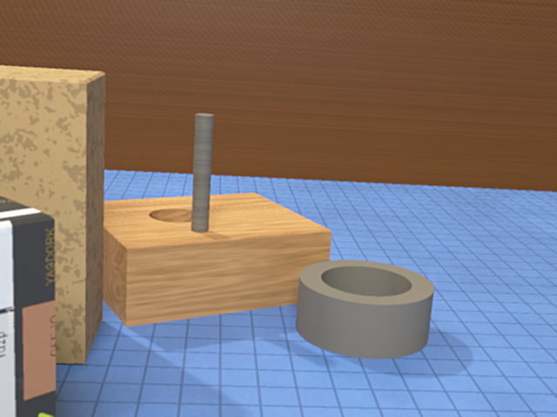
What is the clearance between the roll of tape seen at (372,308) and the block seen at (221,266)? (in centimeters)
About 0.7 cm

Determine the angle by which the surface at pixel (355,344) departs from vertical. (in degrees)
About 0 degrees

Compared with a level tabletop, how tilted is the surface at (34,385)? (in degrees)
About 90 degrees

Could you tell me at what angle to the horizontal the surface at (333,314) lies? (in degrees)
About 90 degrees

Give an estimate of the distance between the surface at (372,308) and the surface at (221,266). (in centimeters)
About 6.0 cm

